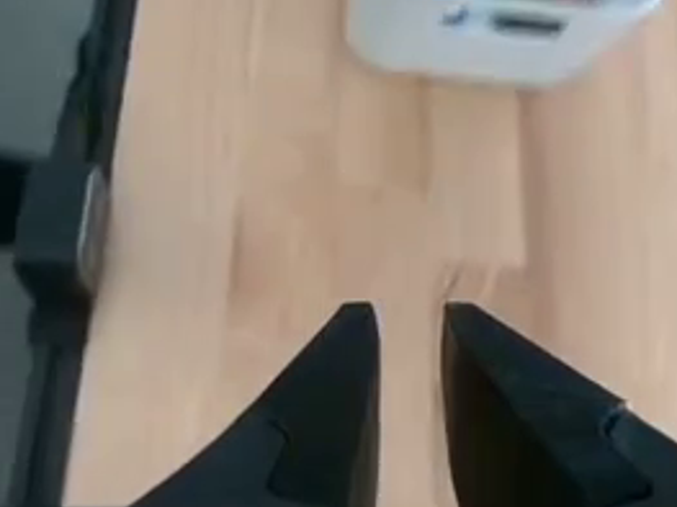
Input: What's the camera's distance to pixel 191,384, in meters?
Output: 0.353 metres
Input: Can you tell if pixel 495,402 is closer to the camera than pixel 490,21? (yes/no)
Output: Yes
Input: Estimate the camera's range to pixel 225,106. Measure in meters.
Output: 0.394 metres
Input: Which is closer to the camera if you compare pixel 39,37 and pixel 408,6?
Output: Pixel 408,6
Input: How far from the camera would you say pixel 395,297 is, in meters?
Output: 0.380 metres
